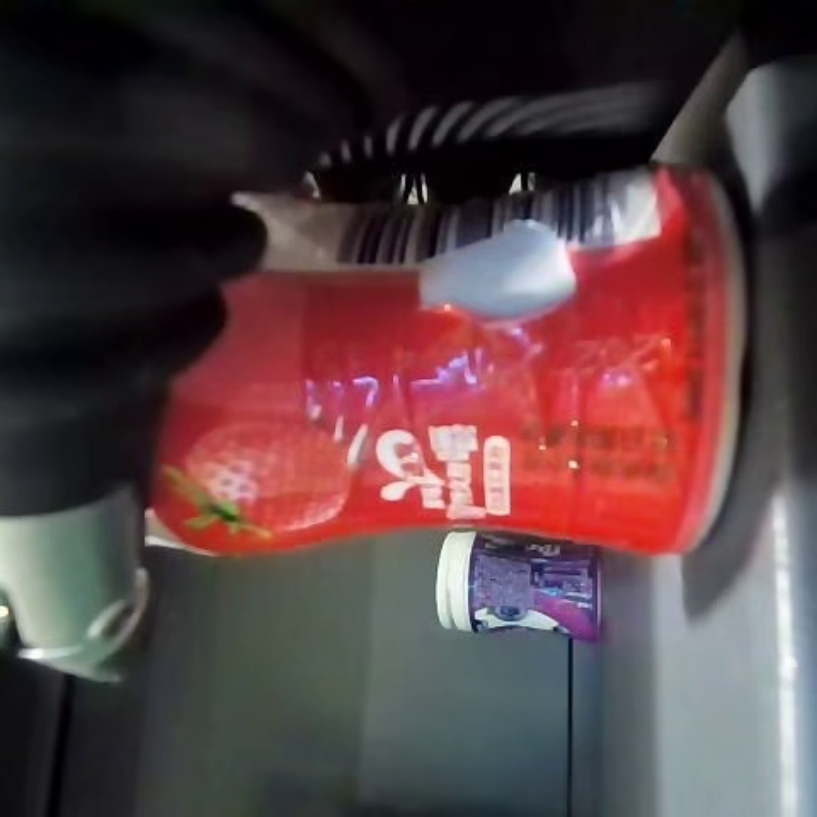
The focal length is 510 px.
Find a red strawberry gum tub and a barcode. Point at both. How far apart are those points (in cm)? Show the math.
Red strawberry gum tub: pixel (514, 361), depth ≈ 7.6 cm
Barcode: pixel (610, 211), depth ≈ 7.4 cm
Gap in the image plane ≈ 2.5 cm
Depth gap = 7.6 - 7.4 = 0.2 cm
Straight-line distance = √(gap in the image plane² + depth gap²) = √(2.5² + 0.2²) = 2.5 cm
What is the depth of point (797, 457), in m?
0.06
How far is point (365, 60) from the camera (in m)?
0.06
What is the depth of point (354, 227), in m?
0.09
